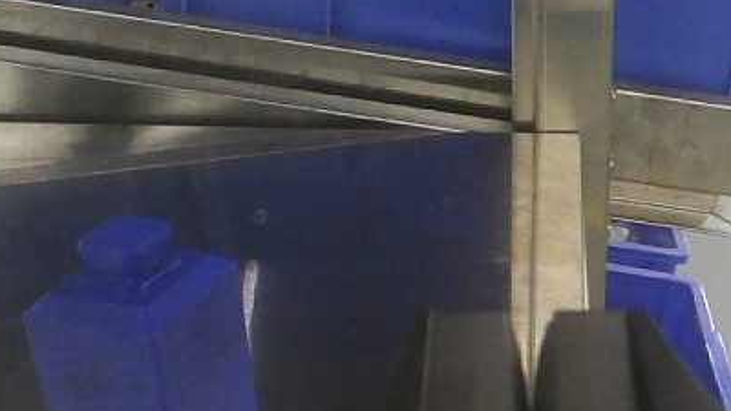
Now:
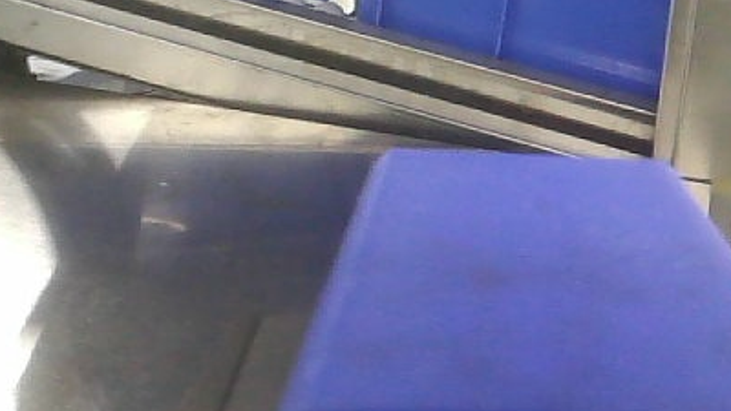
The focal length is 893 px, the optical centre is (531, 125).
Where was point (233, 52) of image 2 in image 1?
[12, 55]
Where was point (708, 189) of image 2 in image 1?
[576, 143]
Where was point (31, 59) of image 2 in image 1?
out of view
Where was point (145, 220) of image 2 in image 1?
out of view
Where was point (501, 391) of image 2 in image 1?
out of view
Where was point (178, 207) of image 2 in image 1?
out of view
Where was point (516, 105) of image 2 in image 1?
[357, 85]
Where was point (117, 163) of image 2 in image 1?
out of view
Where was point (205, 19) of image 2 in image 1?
out of view
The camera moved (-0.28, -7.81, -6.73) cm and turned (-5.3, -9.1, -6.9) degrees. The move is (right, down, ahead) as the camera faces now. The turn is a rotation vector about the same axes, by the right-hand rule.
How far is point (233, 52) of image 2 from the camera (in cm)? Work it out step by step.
Same point in image 1: (12, 55)
Lens distortion: small
With the camera's turn undone = (12, 55) rotated by (5.3, 9.1, 6.9) degrees = (197, -71)
Parallax in y = -71 - 52 = -123 px
Pixels from centre = -71 - 125 = -196 px
Depth = (focal length * move down - pixels from centre * move ahead) / parallax = (893 * (-7.81) - (-196) * (-6.73)) / (-123) = (-6974.33 - 1319.08) / (-123) = -8293.41 / (-123) = 67.4 cm
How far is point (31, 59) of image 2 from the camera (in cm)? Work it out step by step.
Same point in image 1: out of view, so can't triangulate
Depth by eye: about 71.9 cm
